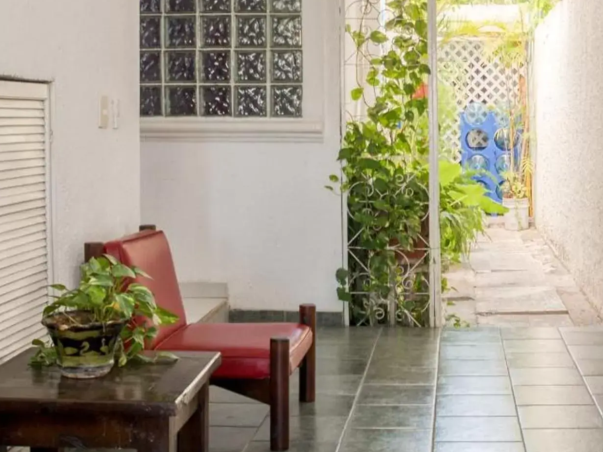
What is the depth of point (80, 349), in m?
2.637
